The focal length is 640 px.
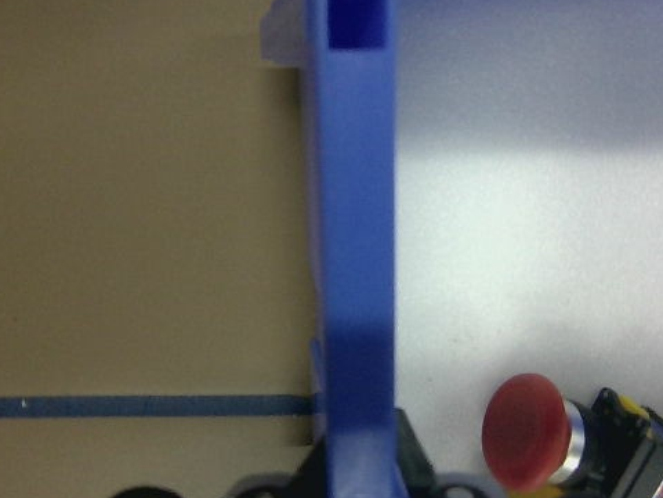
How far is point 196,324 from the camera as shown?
0.912ft

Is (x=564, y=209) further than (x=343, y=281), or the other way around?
(x=564, y=209)

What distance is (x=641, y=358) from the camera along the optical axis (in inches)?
11.47

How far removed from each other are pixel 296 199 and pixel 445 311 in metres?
0.08

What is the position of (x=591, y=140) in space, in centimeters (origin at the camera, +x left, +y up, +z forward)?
(-10.9, 4.5, 26.6)

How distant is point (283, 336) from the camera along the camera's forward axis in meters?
0.28

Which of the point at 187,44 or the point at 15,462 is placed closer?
the point at 187,44

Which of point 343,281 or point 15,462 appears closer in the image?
point 343,281

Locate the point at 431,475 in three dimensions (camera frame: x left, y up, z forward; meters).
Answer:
(-0.019, -0.043, 0.126)

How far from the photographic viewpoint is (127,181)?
0.846 ft

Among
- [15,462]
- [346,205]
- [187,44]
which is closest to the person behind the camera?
[346,205]

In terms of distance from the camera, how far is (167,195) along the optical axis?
261 millimetres

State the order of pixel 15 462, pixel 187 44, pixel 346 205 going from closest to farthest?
1. pixel 346 205
2. pixel 187 44
3. pixel 15 462

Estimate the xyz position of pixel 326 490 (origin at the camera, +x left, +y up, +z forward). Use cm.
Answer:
(0.1, -4.5, 12.2)

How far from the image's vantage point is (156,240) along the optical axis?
0.27 metres

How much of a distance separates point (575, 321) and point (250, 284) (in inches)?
5.63

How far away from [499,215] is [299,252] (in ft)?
0.28

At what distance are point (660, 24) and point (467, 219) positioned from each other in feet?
0.36

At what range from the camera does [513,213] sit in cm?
27.0

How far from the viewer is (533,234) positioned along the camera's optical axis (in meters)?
0.27

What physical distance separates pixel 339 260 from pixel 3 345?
22.3 centimetres

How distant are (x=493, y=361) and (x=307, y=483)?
179 millimetres

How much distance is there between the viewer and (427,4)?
244 millimetres
